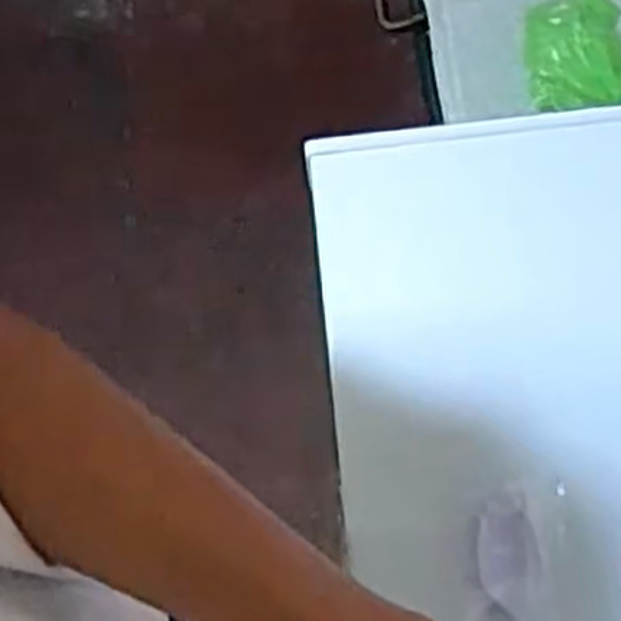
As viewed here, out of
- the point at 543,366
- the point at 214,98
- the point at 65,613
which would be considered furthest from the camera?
the point at 214,98

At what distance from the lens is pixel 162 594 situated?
15.68 inches

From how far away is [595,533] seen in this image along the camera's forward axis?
0.542 m

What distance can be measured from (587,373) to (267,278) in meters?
0.879

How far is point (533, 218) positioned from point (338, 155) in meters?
0.126

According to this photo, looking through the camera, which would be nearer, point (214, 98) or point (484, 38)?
point (484, 38)

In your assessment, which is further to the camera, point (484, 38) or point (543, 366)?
point (484, 38)

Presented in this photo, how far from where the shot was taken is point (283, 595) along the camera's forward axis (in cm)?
37.8

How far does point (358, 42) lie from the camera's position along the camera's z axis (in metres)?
1.654

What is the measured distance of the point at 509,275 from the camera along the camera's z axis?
25.38 inches

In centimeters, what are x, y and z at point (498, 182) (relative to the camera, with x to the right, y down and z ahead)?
(11.5, -7.8, 64.6)

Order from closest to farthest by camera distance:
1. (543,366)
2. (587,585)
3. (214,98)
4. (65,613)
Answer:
(65,613), (587,585), (543,366), (214,98)

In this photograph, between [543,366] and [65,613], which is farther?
[543,366]

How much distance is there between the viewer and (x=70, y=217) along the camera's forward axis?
1.507 meters

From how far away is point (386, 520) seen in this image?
553 mm

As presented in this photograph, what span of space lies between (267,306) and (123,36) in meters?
0.577

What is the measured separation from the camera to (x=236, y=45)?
1.698 metres

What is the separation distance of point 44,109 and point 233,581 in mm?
1450

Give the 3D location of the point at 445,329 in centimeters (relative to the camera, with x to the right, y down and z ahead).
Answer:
(8.2, 1.2, 65.1)

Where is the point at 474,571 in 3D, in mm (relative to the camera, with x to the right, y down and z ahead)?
(82, 129, 540)

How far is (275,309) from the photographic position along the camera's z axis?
1444 mm

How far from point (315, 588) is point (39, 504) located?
3.85 inches

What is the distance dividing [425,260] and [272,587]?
1.033 feet
